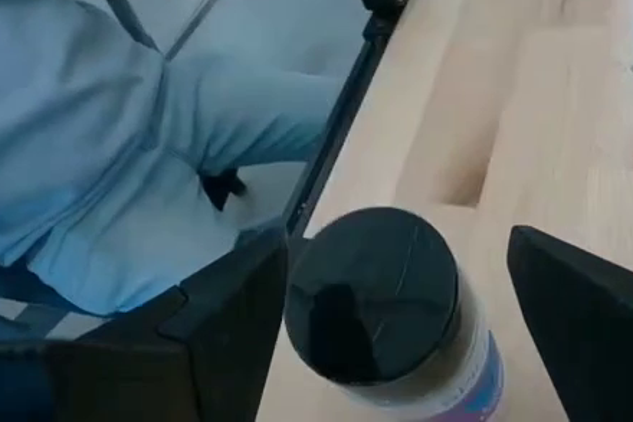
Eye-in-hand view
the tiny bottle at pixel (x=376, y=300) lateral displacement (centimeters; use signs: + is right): -0.5
